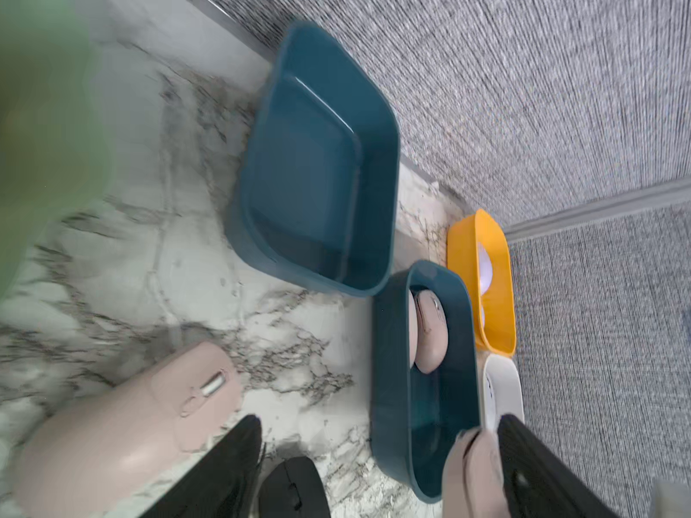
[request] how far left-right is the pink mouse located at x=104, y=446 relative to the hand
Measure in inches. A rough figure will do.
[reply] left by 6
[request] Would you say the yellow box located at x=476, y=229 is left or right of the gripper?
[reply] right
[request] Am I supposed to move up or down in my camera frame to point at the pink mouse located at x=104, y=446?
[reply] down
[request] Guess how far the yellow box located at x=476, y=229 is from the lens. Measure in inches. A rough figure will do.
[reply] 19
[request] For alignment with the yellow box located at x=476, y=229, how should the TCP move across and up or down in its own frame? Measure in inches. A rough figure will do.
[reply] right by 7, down by 3
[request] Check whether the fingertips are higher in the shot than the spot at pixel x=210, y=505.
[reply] yes
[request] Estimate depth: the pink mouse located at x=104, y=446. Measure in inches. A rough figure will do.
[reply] 6
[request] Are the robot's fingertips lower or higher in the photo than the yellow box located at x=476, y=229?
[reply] lower
